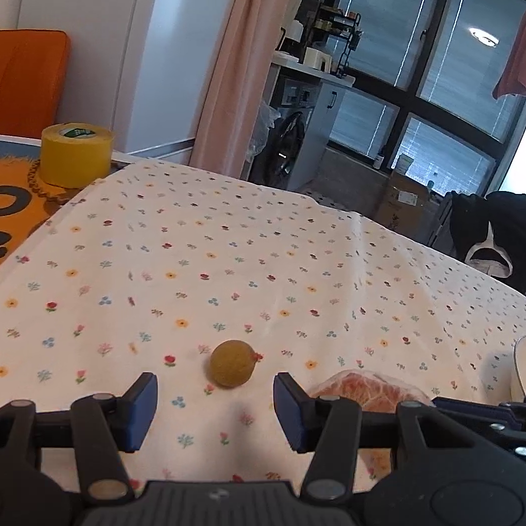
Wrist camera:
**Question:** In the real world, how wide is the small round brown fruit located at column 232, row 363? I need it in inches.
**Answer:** 1.0

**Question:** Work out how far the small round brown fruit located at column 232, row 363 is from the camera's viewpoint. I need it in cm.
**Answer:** 19.6

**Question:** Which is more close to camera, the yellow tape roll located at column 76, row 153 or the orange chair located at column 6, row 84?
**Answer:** yellow tape roll

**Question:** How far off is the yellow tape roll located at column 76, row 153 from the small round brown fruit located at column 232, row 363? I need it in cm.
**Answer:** 26.3

